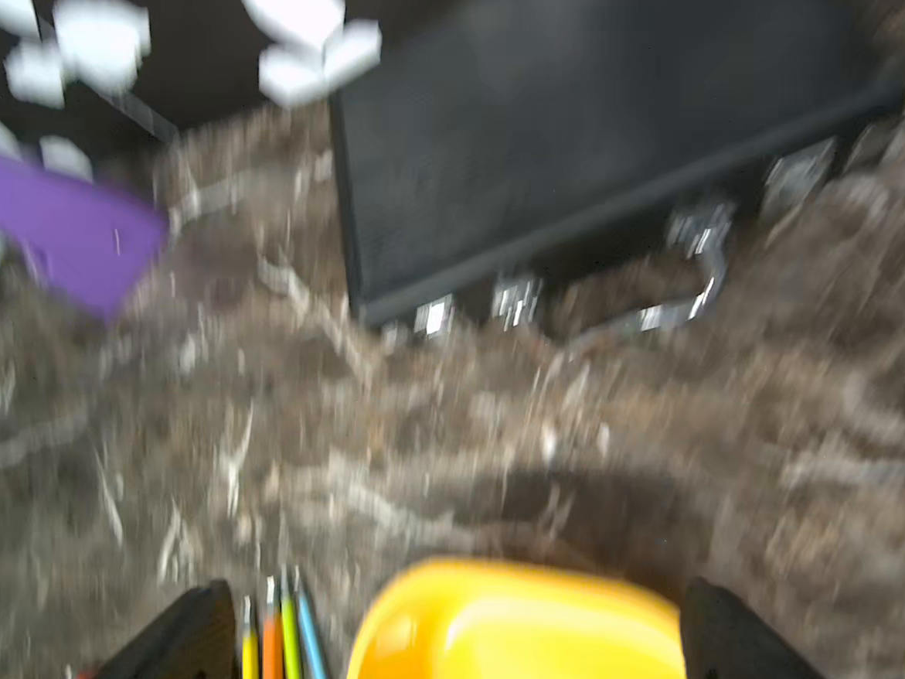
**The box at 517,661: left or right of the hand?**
That's right.

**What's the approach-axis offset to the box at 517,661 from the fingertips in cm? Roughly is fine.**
Approximately 10 centimeters.

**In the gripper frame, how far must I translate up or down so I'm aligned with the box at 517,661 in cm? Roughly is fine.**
Approximately 18 centimeters down.

